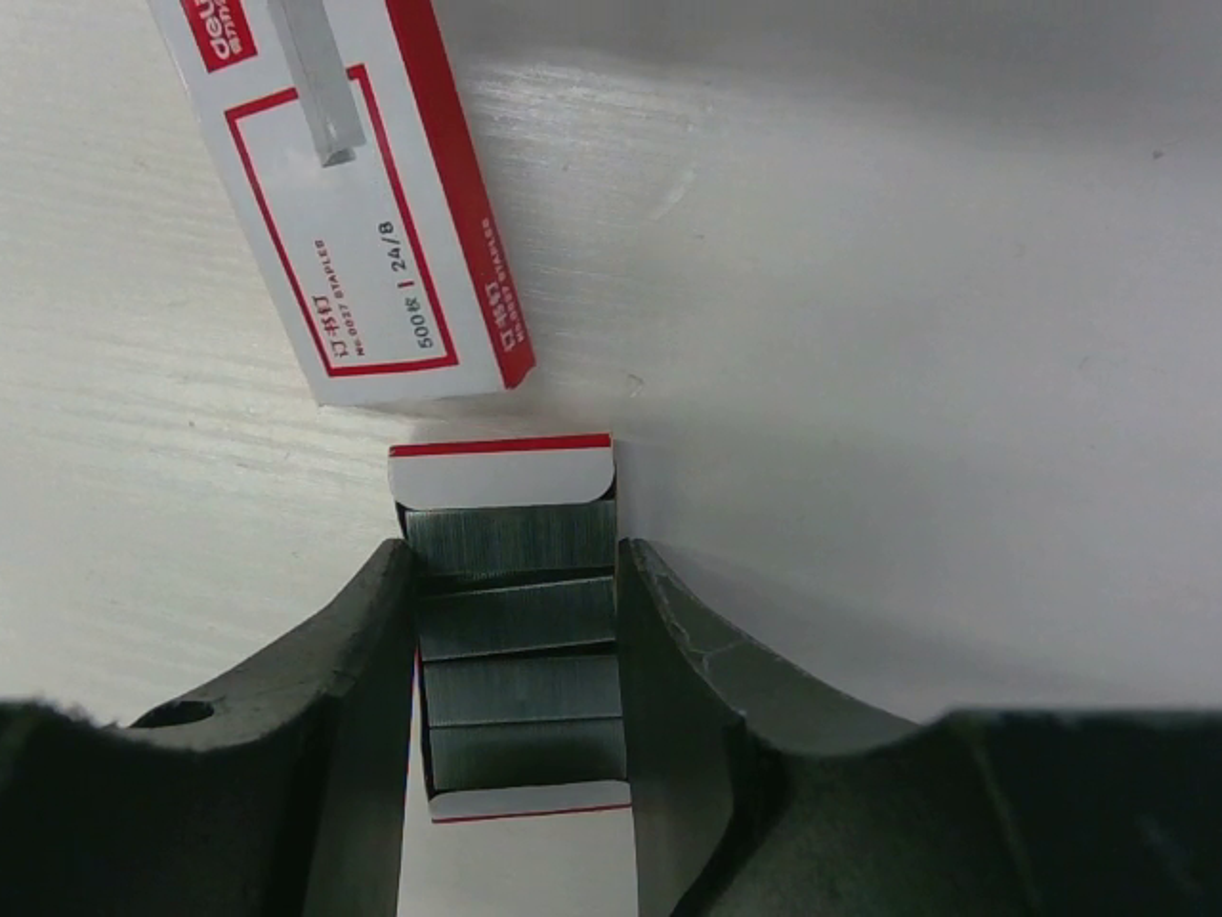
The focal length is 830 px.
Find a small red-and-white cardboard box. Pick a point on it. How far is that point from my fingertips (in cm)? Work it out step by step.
Where the fingertips would meet: pixel (519, 554), depth ≈ 15.0 cm
Small red-and-white cardboard box: pixel (373, 234), depth ≈ 12.5 cm
Ahead = object depth − fingertip depth = 12.5 − 15.0 = -2.5 cm
Right of the fingertips ≈ -2.2 cm
Down from the fingertips ≈ -5.1 cm
Distance = √(ahead² + right² + down²) = √((-2.5)² + (-2.2)² + (-5.1)²) = 6.1 cm
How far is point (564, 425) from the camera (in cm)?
14.8
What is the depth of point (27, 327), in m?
0.151
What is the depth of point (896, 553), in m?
0.149
